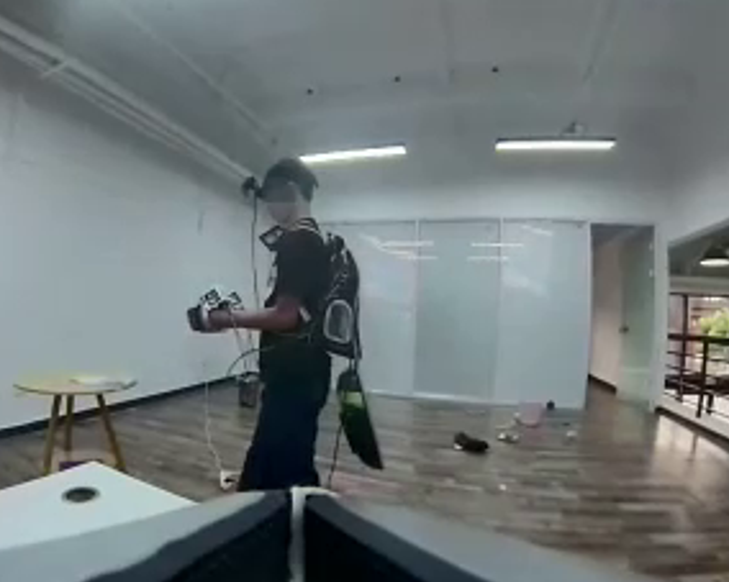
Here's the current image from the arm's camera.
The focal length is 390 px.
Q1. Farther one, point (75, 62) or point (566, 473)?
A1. point (566, 473)

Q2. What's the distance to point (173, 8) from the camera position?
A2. 2.56 meters

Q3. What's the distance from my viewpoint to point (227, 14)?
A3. 2.72 meters

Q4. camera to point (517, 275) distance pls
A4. 4.39 meters

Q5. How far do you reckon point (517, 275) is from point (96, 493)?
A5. 4.50 meters

